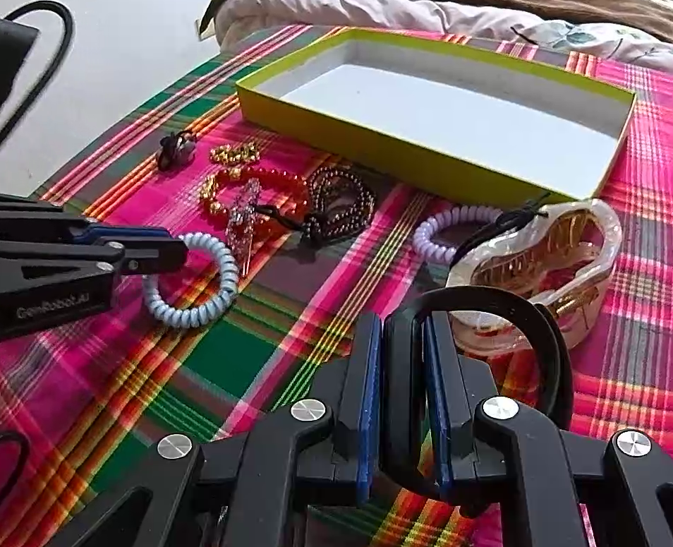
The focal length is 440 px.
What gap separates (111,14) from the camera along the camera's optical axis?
1.126m

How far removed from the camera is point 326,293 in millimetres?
213

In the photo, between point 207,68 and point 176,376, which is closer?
point 176,376

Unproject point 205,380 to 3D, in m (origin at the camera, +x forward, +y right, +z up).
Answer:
(0.189, -0.060, -0.049)

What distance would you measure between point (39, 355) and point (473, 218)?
26.1 centimetres

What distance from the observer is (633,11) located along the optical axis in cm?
61.5

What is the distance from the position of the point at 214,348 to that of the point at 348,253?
0.085 metres

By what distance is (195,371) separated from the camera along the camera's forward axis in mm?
193

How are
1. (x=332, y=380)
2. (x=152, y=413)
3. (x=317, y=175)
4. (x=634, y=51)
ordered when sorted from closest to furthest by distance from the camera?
(x=332, y=380)
(x=152, y=413)
(x=317, y=175)
(x=634, y=51)

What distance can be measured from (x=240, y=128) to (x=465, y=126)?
0.590ft

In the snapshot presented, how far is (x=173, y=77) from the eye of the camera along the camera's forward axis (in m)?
1.461

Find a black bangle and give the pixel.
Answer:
(537, 340)

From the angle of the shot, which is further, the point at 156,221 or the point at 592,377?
the point at 156,221

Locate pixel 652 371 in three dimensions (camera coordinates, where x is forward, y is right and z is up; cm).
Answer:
(15.0, 13.5, -4.8)

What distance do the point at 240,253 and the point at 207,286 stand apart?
0.084ft

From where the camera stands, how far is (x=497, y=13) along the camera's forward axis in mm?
603

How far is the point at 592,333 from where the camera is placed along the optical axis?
6.70 inches

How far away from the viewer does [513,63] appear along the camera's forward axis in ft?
0.974
